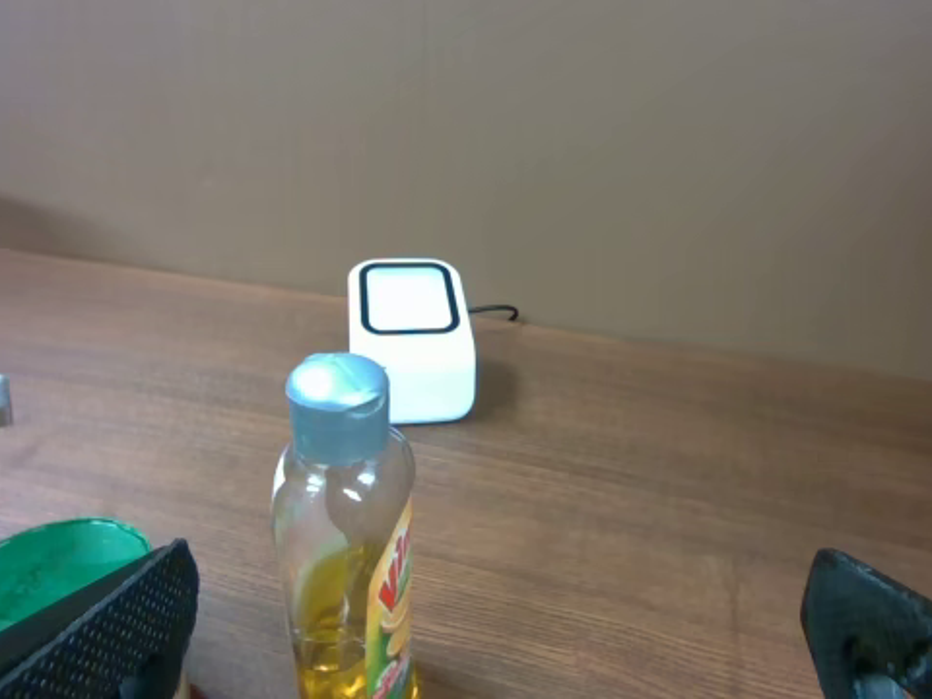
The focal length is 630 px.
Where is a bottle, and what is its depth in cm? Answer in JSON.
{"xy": [348, 466], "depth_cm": 19.4}
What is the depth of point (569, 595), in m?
0.33
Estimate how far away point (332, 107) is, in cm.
59.6
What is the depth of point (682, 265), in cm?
59.0
